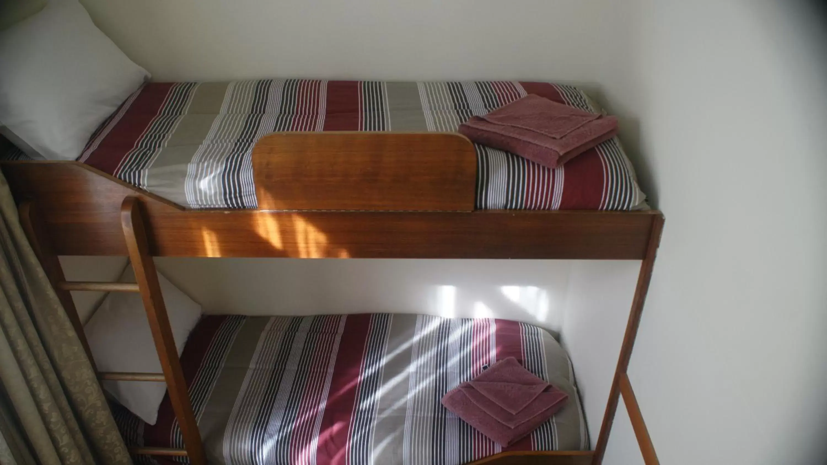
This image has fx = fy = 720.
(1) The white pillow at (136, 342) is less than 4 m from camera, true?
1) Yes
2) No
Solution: 1)
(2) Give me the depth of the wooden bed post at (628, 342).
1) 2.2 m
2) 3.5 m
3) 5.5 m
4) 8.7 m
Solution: 1)
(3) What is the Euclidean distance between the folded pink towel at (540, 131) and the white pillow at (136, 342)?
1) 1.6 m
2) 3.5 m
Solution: 1)
